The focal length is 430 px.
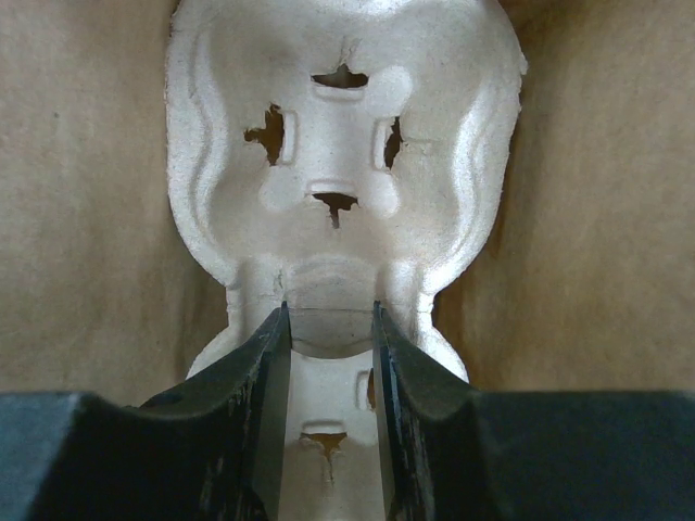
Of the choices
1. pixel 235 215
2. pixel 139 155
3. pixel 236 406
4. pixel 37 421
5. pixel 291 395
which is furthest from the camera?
pixel 291 395

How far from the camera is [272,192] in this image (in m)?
0.15

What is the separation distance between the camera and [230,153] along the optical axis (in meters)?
0.13

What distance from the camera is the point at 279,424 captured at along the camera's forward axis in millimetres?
123

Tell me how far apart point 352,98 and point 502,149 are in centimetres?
5.1

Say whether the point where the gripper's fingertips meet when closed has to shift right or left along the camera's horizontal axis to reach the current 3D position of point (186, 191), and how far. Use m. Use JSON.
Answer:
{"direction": "left", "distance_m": 0.043}

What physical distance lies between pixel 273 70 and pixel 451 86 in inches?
2.18

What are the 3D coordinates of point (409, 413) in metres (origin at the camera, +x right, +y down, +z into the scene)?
(0.010, 0.025, 0.070)

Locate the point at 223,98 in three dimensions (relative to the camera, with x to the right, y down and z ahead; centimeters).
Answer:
(-3.7, -4.8, 12.4)

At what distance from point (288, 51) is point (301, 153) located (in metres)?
0.03

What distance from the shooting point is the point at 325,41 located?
0.13 m

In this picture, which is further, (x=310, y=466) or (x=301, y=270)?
(x=310, y=466)

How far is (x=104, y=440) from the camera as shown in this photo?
42mm

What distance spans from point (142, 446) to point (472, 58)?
0.408ft

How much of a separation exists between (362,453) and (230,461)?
106mm

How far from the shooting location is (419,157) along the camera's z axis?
14.1 centimetres

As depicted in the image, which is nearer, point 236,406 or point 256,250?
point 236,406

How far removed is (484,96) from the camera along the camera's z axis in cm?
12.3

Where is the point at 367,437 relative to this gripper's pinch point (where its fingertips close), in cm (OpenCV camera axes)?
(1.3, 4.9, 1.8)

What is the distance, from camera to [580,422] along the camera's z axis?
0.106ft

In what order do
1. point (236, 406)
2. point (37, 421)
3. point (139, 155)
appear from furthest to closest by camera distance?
point (139, 155), point (236, 406), point (37, 421)

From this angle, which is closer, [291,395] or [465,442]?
[465,442]

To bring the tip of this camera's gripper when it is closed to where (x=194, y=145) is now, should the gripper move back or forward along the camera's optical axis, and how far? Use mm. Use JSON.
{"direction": "back", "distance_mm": 25}

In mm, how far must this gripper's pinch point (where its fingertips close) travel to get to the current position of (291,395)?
36

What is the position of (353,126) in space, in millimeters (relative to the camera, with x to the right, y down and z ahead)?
(1, -46, 144)

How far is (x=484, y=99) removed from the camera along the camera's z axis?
4.86 inches

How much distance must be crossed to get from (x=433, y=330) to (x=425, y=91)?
0.260ft
